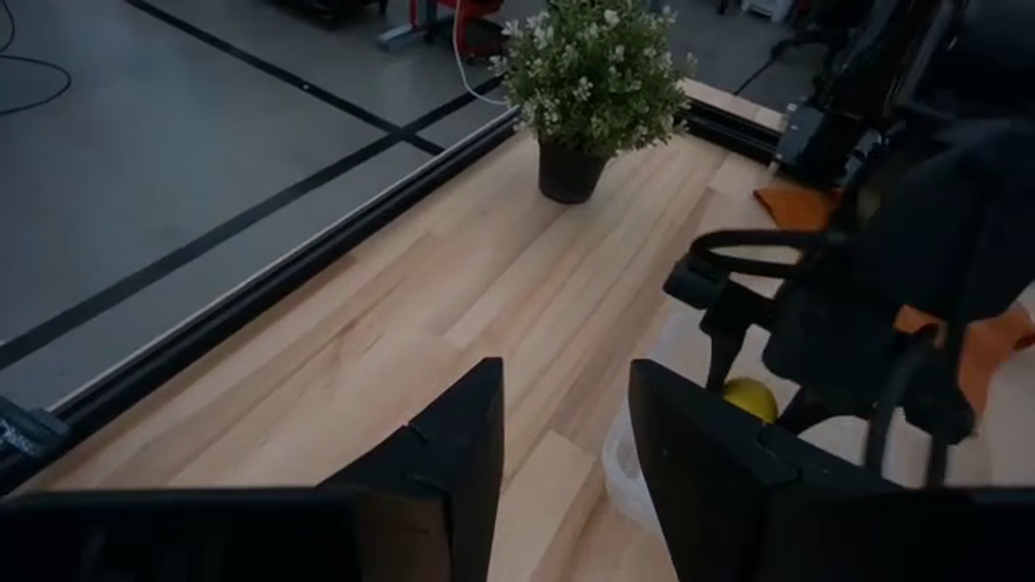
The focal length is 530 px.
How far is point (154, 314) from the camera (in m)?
1.49
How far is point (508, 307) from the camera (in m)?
0.49
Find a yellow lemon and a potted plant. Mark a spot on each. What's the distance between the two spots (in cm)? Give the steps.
Yellow lemon: at (752, 390), depth ≈ 36.9 cm
Potted plant: at (591, 75), depth ≈ 46.5 cm
Gap across the image ≈ 28.2 cm
Depth gap = 46.5 − 36.9 = 9.6 cm
Distance = √(gap across the image² + depth gap²) = √(28.2² + 9.6²) = 29.8 cm
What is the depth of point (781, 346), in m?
0.28
